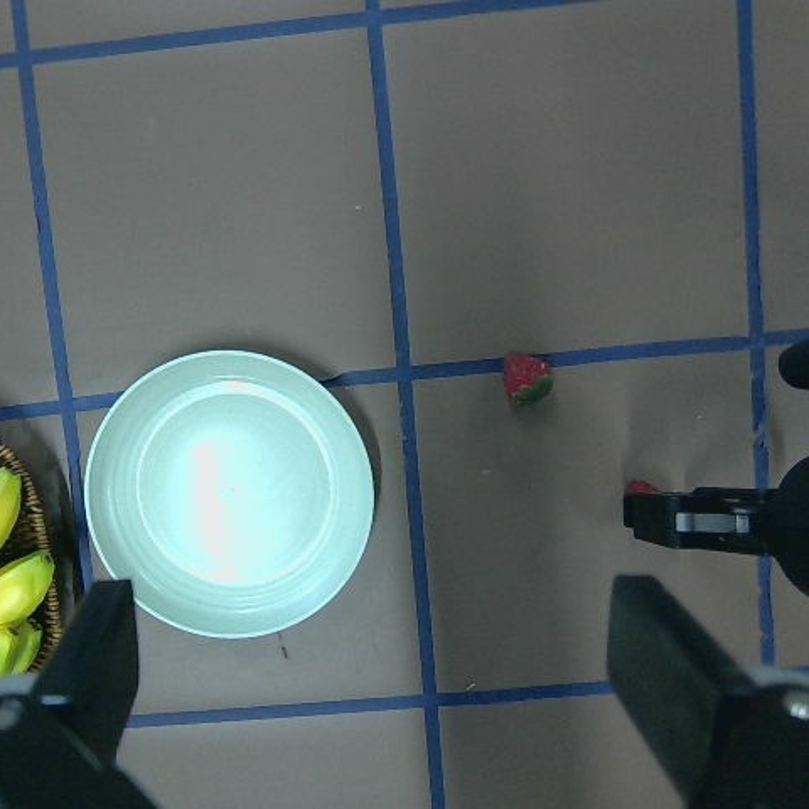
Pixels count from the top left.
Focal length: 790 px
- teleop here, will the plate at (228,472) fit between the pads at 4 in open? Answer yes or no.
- No
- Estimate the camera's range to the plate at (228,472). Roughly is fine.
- Estimated at 22 in.
